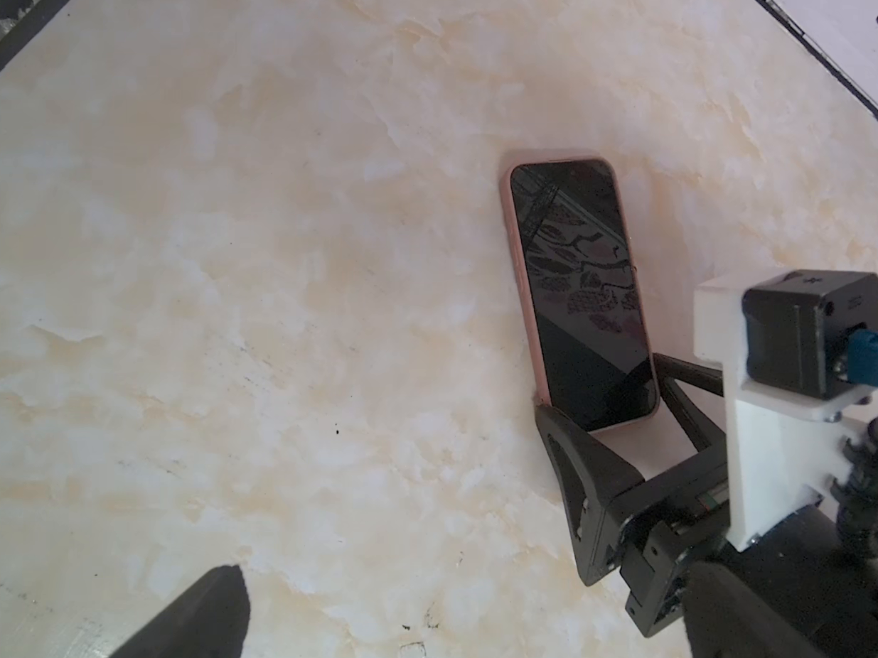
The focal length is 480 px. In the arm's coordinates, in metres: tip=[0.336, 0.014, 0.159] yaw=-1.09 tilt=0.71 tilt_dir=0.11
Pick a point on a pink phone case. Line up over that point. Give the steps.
Pink phone case: at (524, 156)
Spot straight below the gripper: (371, 492)
Error right in the picture ≈ 0.085 m
Error up in the picture ≈ 0.179 m
Picture right, in the arm's axes = (cos(yaw), sin(yaw)) = (cos(-1.09), sin(-1.09)) = (0.462, -0.887)
Picture up, in the arm's axes = (-sin(yaw), cos(yaw)) = (0.887, 0.462)
Move = error right · picture right + error up · picture up = 0.085 · (0.462, -0.887) + 0.179 · (0.887, 0.462) = (0.198, 0.007) m
Target = tip + move = (0.336, 0.014) + (0.198, 0.007) = (0.534, 0.021) m
Distance to move = √(0.198² + 0.007²) = 0.198 m
Lined up already (within 0.02 m)? 0.198 ≥ 0.02, so no
